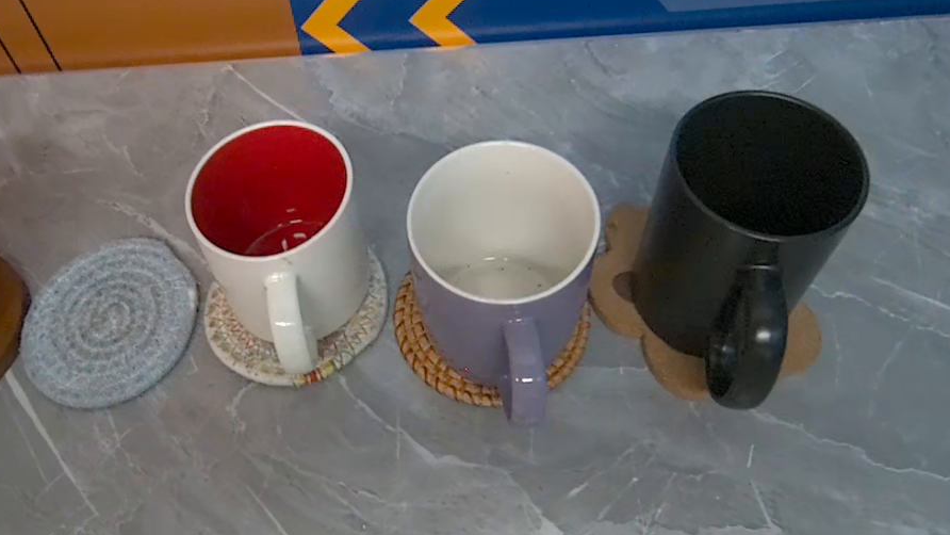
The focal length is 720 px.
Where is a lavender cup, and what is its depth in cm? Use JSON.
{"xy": [502, 209], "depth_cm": 37.2}
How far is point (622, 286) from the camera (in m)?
0.40
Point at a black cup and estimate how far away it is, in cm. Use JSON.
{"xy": [765, 169], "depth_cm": 35.2}
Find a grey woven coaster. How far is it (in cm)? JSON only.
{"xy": [111, 311], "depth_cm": 42.7}
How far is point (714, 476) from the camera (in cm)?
34.7
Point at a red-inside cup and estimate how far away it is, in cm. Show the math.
Location: (267, 196)
Endpoints: (198, 228), (340, 150)
Size in the image = sqrt((340 - 198)^2 + (228 - 150)^2) = 162 px
Physical size ≈ 8.1 cm
Distance = focal length * physical size / size in the image = 720 * 8.1 / 162 = 36.0 cm
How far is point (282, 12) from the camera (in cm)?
54.2
